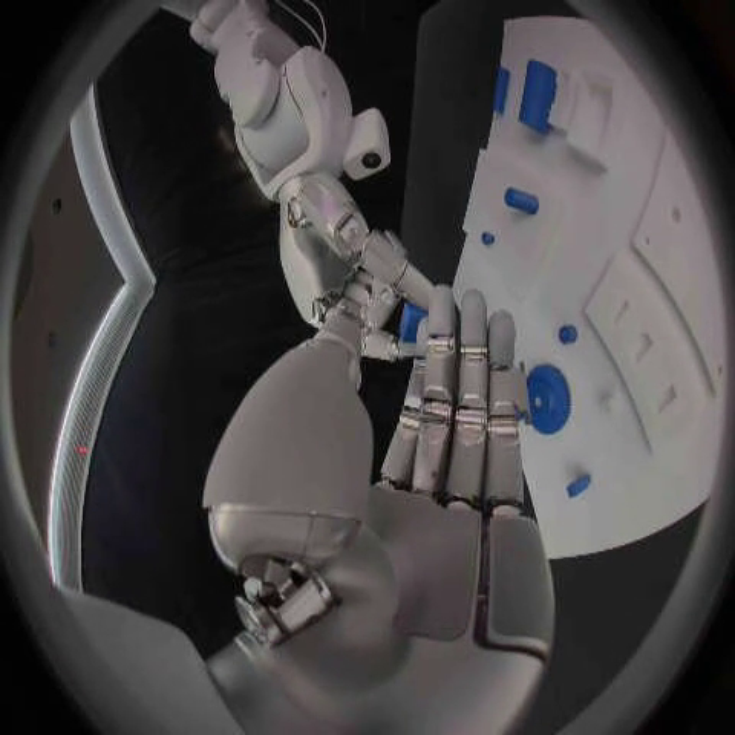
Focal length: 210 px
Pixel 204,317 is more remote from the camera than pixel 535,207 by 0.714 metres.
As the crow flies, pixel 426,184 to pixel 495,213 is 0.301 metres.
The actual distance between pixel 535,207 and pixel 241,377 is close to 0.894 metres.
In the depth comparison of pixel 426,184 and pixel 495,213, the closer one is pixel 495,213.
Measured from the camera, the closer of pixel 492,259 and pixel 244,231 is pixel 492,259.
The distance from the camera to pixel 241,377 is 0.715 metres.
